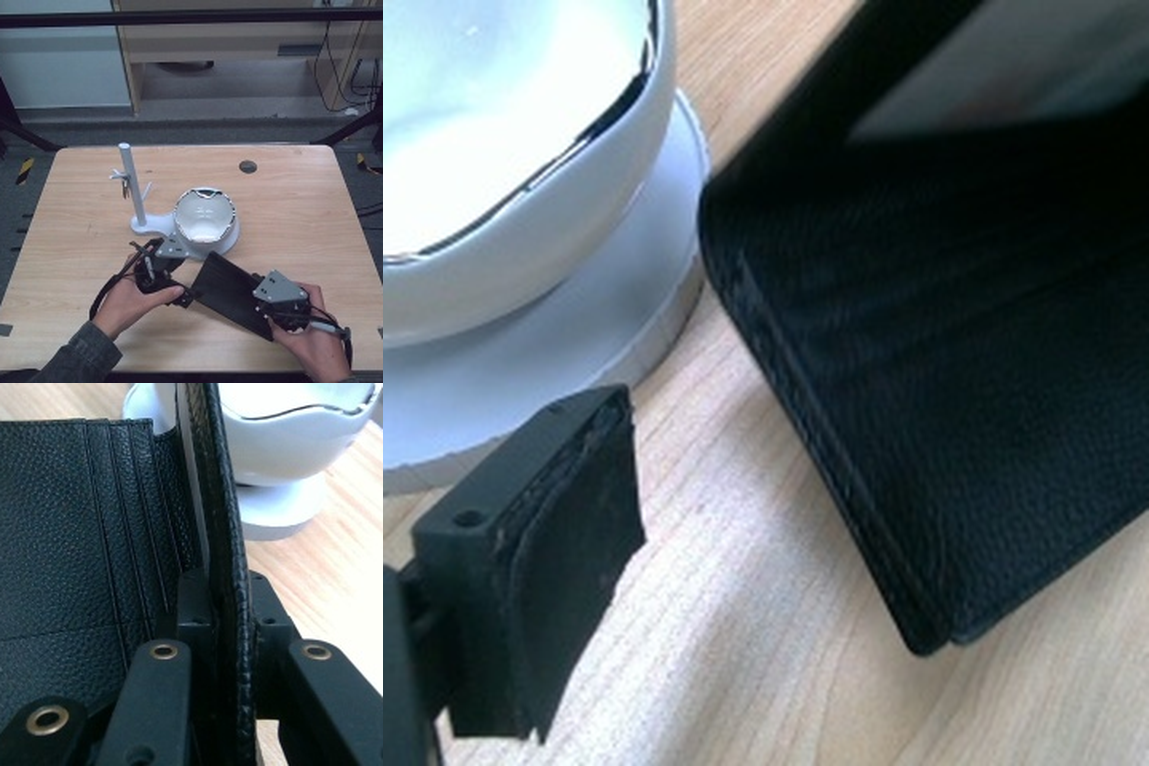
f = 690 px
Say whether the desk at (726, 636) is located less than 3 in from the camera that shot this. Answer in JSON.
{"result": false}
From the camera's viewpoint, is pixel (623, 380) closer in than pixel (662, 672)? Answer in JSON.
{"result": false}
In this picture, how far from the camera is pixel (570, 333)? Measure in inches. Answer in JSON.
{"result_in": 7.1}
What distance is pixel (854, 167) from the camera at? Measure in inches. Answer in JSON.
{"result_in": 5.7}
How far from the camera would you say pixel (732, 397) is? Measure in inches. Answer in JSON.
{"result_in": 7.4}
